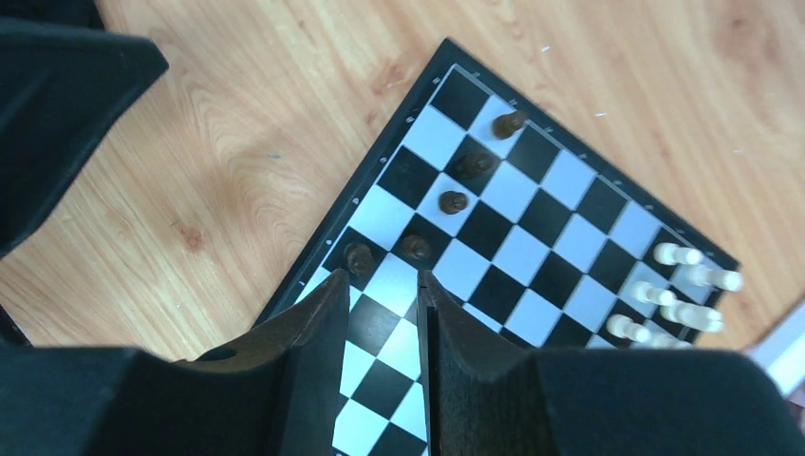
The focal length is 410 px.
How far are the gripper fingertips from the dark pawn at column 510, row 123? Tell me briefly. 6.1 inches.
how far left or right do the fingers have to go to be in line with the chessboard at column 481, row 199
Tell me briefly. Approximately 2.4 inches to the right.
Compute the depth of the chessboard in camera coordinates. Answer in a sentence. The chessboard sits about 10.9 inches away.
